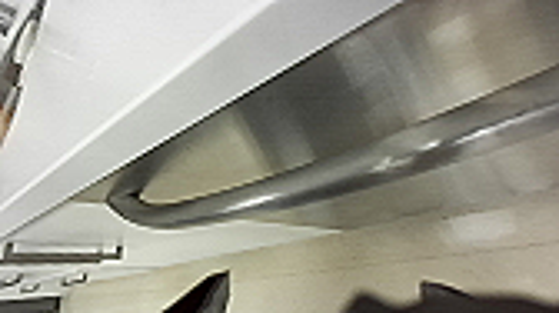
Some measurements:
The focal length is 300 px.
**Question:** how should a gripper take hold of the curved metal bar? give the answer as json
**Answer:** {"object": "curved metal bar", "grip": "close the jaws around the straight part, away from the bend", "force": "firm but gentle", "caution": "the smooth surface may be slippery, and avoid bumping the panel behind it"}

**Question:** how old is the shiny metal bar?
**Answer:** can't tell from the photo

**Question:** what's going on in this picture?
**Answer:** it's a tilted, blurry close-up of a shiny rounded metal bar on a reflective metallic panel, with a white surface beside it, a light floor and some dark shapes at the bottom edge.

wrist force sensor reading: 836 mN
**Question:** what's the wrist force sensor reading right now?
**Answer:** 836 mN

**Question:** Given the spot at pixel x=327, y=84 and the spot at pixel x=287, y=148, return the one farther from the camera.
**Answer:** The spot at pixel x=287, y=148.

